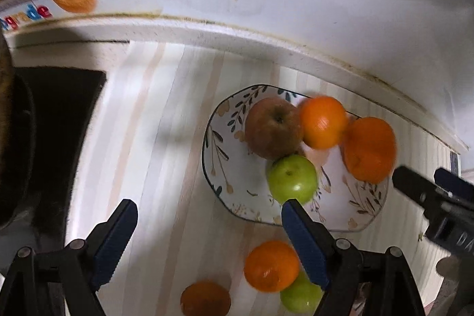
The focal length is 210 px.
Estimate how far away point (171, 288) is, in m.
0.209
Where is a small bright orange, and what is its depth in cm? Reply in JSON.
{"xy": [322, 122], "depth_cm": 20.0}
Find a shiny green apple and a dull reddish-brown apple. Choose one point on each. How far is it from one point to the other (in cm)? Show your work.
Shiny green apple: at (291, 178), depth ≈ 19.1 cm
Dull reddish-brown apple: at (272, 127), depth ≈ 18.8 cm
Difference in the image plane ≈ 5.3 cm
Depth difference = 19.1 − 18.8 = 0.3 cm
Straight-line distance = √(difference in the image plane² + depth difference²) = √(5.3² + 0.3²) = 5.3 cm
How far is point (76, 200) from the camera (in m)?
0.225
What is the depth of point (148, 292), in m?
0.205
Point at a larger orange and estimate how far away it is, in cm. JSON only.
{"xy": [369, 149], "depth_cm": 18.3}
